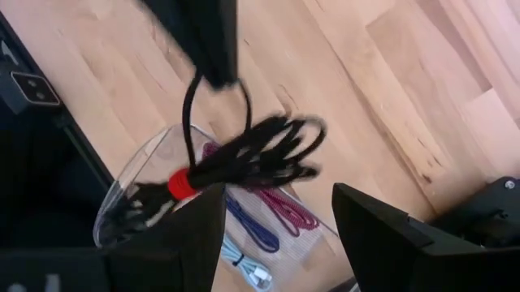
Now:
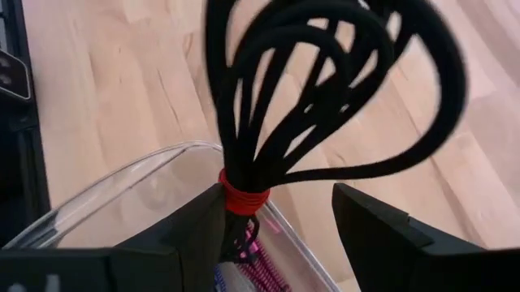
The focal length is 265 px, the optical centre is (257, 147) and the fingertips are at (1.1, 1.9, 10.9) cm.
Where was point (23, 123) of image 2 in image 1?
[63, 120]
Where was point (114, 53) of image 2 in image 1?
[100, 48]
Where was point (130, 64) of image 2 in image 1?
[116, 55]
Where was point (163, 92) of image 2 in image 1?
[148, 73]
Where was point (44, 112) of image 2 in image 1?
[72, 108]
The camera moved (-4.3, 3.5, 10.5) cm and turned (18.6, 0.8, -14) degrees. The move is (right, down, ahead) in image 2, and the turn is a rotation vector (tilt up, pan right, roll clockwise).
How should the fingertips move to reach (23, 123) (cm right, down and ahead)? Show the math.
Same point in image 1: (63, 120)
Lens distortion: small
With the camera's turn undone = (63, 120) rotated by (-18.6, -0.8, 14) degrees = (61, 159)
Shift in x = 61 - 23 = 38 px
Pixels from centre = 61 - 257 = -196 px
Depth = (focal length * move right - pixels from centre * move ahead) / shift = (265 * (-4.3) - (-196) * 10.5) / 38 = (-1139.5 - (-2058)) / 38 = 918.5 / 38 = 24.2 cm
Right of the camera: about -21.7 cm
Down from the camera: about -2.2 cm
Offset = (right, down, depth) - fingertips = (-21.7, -2.2, 24.2) - (1.1, 1.9, 10.9) = (-22.8, -4.1, 13.3) cm
If I closed now, would that point be between the fingertips? no
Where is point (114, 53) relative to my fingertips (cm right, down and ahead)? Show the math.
Same point in image 1: (100, 48)
Lens distortion: small
With the camera's turn undone = (100, 48) rotated by (-18.6, -0.8, 14) degrees = (125, 105)
Shift in y = 105 - 53 = 52 px
Pixels from centre = 105 - 147 = -42 px
Depth = (focal length * move down - pixels from centre * move ahead) / shift = (265 * 3.5 - (-42) * 10.5) / 52 = (927.5 - (-441)) / 52 = 1368.5 / 52 = 26.3 cm
Right of the camera: about -14.3 cm
Down from the camera: about -9.5 cm
Offset = (right, down, depth) - fingertips = (-14.3, -9.5, 26.3) - (1.1, 1.9, 10.9) = (-15.4, -11.4, 15.4) cm
If I closed now, would that point be between the fingertips? no
